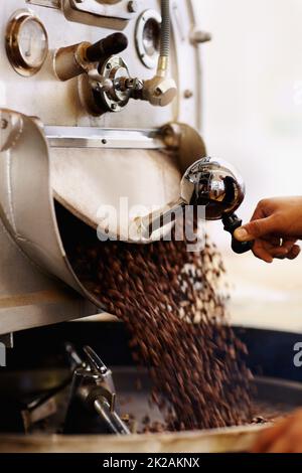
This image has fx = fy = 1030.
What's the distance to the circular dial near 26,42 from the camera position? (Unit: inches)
75.2 in or so.
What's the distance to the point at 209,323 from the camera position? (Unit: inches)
87.9 in or so.
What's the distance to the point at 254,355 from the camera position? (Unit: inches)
95.0 in or so.
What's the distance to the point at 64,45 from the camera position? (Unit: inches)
79.6 in or so.
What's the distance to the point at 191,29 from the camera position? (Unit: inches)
94.3 in or so.
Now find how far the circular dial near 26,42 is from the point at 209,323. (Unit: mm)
Estimated: 731 mm.
